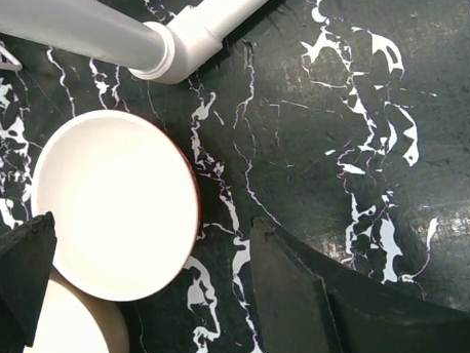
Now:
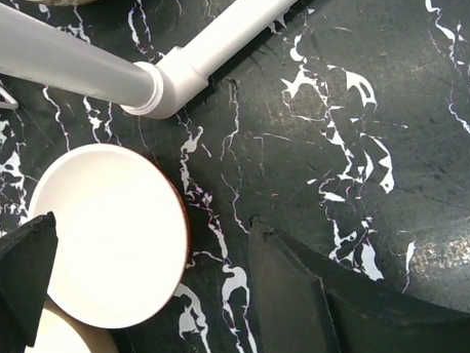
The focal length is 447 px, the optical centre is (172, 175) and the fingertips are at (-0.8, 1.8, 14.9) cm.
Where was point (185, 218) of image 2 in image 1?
[195, 190]
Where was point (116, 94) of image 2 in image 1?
[124, 57]
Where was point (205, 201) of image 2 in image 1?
[217, 171]
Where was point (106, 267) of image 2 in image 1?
[113, 238]
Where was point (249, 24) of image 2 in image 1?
out of view
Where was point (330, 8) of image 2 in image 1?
out of view
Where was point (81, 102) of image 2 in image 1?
[87, 64]
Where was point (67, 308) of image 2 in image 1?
[74, 280]
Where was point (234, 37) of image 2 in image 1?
out of view
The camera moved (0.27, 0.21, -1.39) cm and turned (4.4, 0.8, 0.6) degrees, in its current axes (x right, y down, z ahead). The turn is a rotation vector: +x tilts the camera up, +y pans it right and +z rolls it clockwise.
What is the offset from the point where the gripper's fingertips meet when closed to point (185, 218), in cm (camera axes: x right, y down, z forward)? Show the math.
Match in image 1: (195, 190)
Lens distortion: small
Corrected for the turn = (195, 190) rotated by (-4.4, -0.8, -0.6) degrees = (189, 224)
Disparity in y = 224 − 218 = 6 px, too small to triangulate
Depth by eye ≈ 26.5 cm
Right of the camera = (x − centre x) × depth ÷ focal length = (185 − 172) × 26.5 ÷ 447 = 0.8 cm
Down from the camera = (y − centre y) × depth ÷ focal length = (218 − 175) × 26.5 ÷ 447 = 2.5 cm
From the fingertips = (right, down, depth) − fingertips = (0.8, 2.5, 26.5) − (-0.8, 1.8, 14.9) = (1.6, 0.7, 11.6) cm
Between the fingers? no
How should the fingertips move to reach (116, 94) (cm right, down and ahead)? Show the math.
Match in image 1: (124, 57)
Lens distortion: small
Corrected for the turn = (124, 57) rotated by (-4.4, -0.8, -0.6) degrees = (118, 93)
Disparity in x = 118 − 116 = 2 px, too small to triangulate
Depth by eye ≈ 24.3 cm
Right of the camera = (x − centre x) × depth ÷ focal length = (116 − 172) × 24.3 ÷ 447 = -3.0 cm
Down from the camera = (y − centre y) × depth ÷ focal length = (94 − 175) × 24.3 ÷ 447 = -4.4 cm
From the fingertips = (right, down, depth) − fingertips = (-3.0, -4.4, 24.3) − (-0.8, 1.8, 14.9) = (-2.2, -6.2, 9.4) cm
Between the fingers? no
